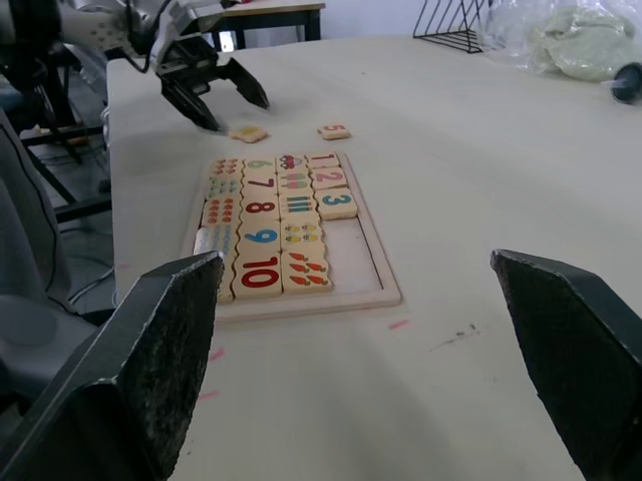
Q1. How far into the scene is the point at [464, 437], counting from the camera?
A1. 6.3 inches.

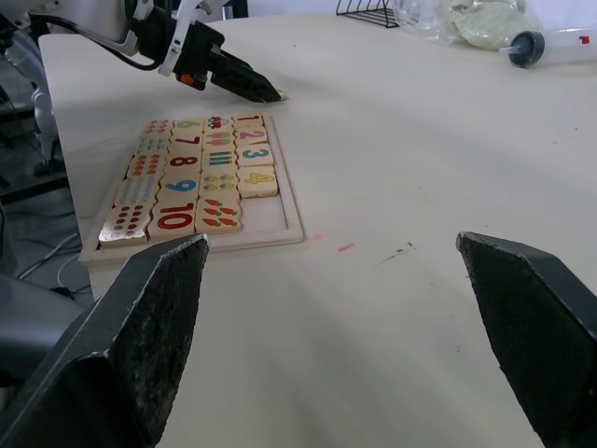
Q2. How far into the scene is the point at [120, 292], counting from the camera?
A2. 2.6 inches.

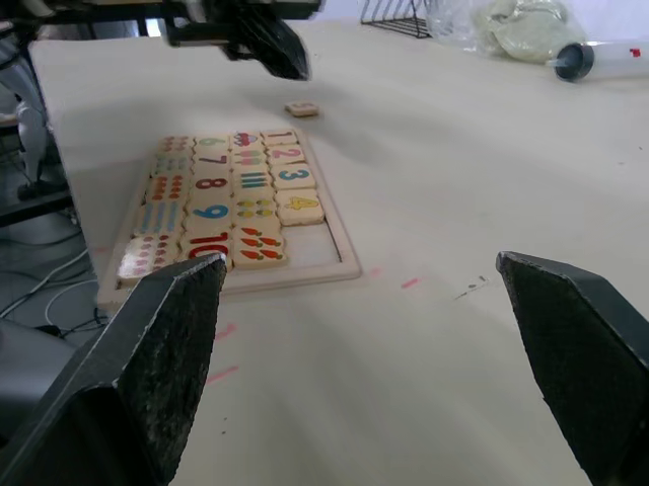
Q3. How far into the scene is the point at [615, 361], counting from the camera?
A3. 2.5 inches.

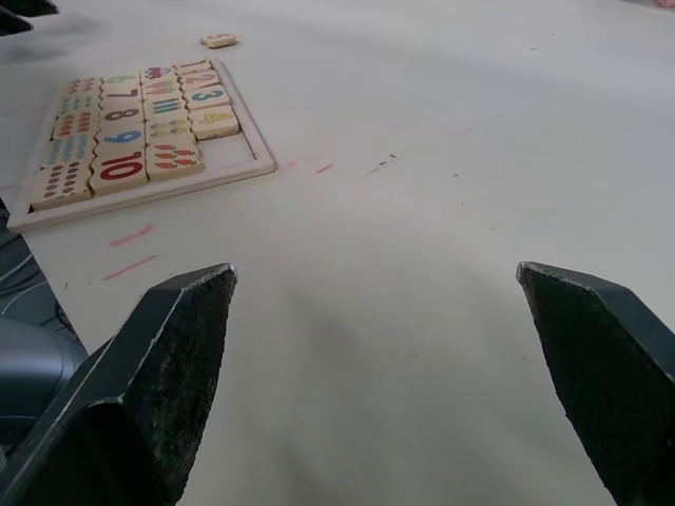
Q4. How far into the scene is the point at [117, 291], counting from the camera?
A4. 6.4 inches.

